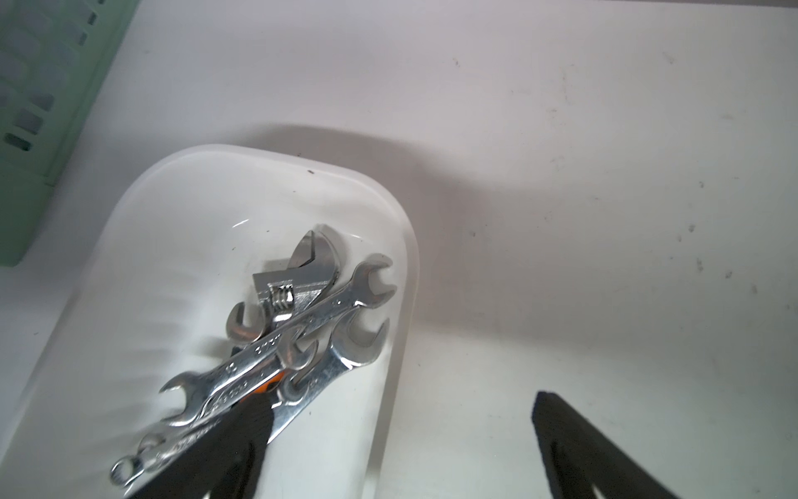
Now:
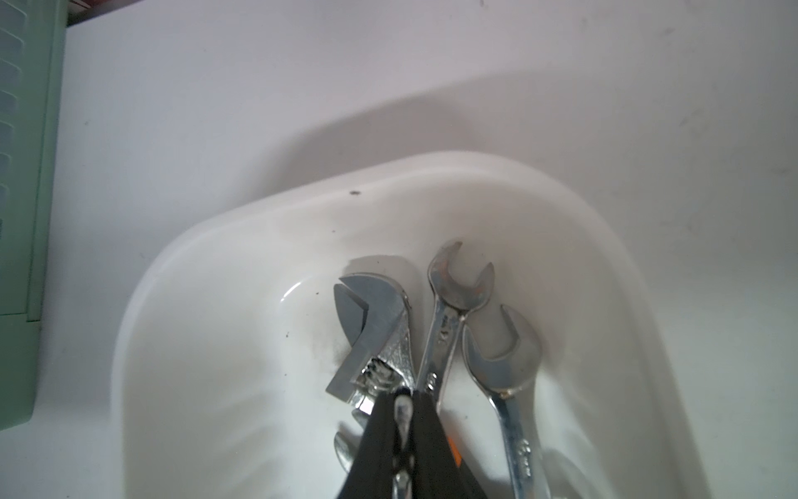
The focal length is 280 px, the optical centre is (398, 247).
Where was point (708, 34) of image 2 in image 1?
[574, 117]
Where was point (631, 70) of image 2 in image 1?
[533, 124]
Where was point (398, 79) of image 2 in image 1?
[397, 88]
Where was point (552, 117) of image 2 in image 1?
[485, 137]
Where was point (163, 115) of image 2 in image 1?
[217, 60]
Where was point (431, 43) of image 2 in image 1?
[422, 73]
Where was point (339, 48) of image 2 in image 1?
[362, 57]
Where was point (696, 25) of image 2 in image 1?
[570, 110]
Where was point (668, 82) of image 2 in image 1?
[551, 135]
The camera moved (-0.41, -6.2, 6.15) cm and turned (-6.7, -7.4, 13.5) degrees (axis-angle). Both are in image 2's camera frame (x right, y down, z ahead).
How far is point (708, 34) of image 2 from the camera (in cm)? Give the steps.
Same point in image 1: (574, 117)
Lens distortion: small, but non-square pixels can throw off triangulation
Estimated depth ≈ 12.6 cm
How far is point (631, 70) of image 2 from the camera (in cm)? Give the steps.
Same point in image 1: (533, 124)
Lens distortion: small, but non-square pixels can throw off triangulation
Estimated depth ≈ 13.1 cm
